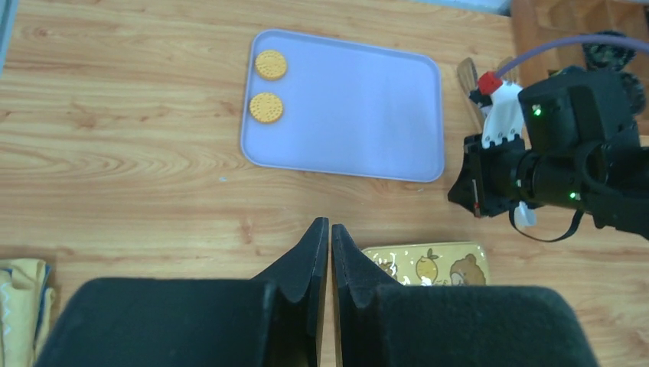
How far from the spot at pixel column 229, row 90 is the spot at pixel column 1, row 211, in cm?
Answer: 31.3
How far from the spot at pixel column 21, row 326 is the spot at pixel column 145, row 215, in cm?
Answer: 15.9
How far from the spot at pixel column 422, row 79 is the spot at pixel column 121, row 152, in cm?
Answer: 46.6
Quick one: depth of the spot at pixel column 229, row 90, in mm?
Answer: 482
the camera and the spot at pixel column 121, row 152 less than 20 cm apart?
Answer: nope
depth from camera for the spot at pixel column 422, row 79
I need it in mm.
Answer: 552
